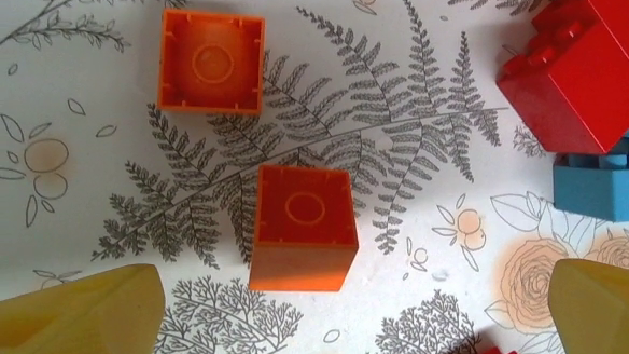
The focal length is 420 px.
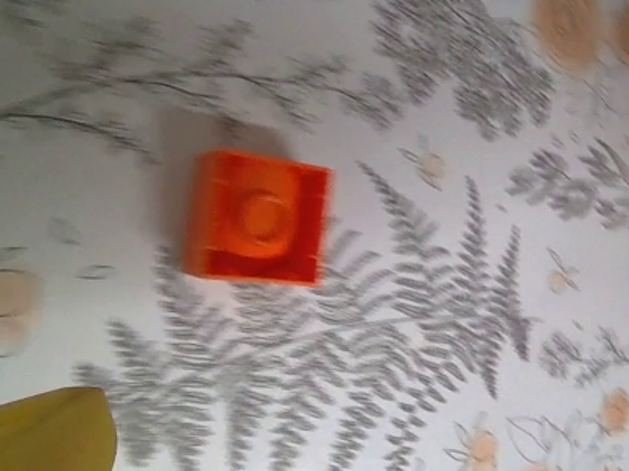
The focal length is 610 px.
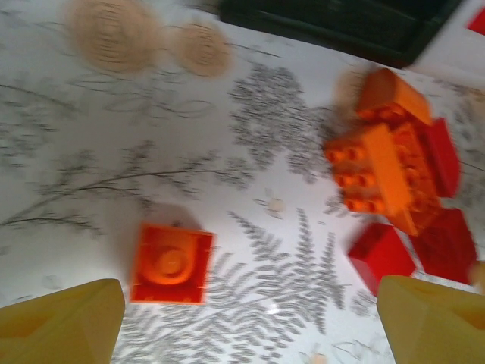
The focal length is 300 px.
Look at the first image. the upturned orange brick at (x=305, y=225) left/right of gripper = left
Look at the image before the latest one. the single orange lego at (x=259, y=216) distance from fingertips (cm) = 7.7
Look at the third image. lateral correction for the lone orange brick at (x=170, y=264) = left
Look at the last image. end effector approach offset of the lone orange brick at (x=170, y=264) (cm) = 2.9
